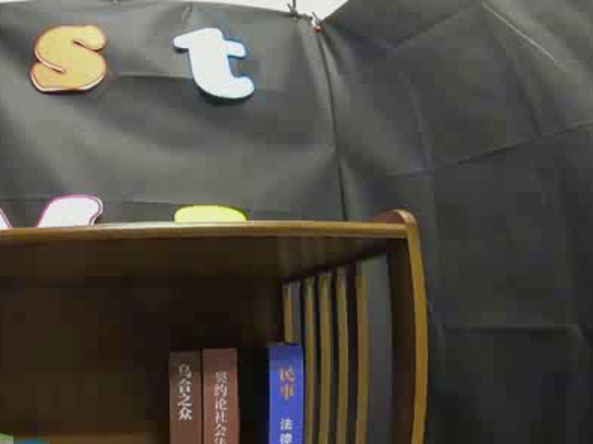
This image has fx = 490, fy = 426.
So how far away from us is the top shelf @ (x=96, y=245) in this picture, in centimetres?
36.8 centimetres.
Need depth of the spot at (x=299, y=74) from the camera. [centimetres]
139.1 centimetres.
Camera-wise, the spot at (x=41, y=66) or the spot at (x=9, y=366), which is closer?
The spot at (x=9, y=366).
